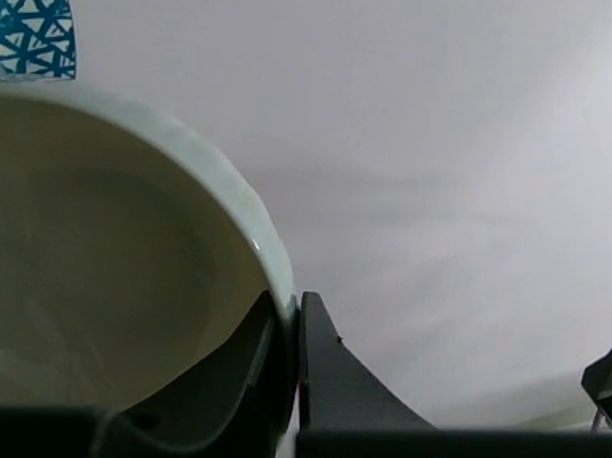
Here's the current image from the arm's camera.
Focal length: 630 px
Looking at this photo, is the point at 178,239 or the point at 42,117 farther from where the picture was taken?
The point at 178,239.
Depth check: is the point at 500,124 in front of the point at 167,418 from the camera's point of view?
No.
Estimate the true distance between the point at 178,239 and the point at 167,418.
8.9 cm.
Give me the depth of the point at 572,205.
68.9 cm.
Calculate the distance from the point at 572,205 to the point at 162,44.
46.4 cm.
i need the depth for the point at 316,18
55.6 cm.
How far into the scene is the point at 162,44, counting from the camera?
55.0 cm.
